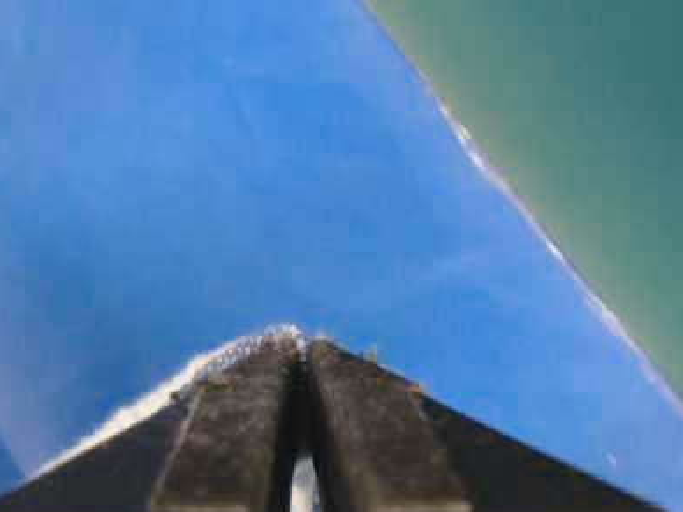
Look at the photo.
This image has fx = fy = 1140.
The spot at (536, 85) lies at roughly 37.4 cm from the camera.
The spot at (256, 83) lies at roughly 37.4 cm from the camera.
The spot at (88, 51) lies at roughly 37.1 cm from the camera.
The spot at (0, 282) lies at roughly 33.4 cm from the camera.
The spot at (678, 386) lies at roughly 34.8 cm from the camera.
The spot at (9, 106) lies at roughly 35.9 cm from the camera.
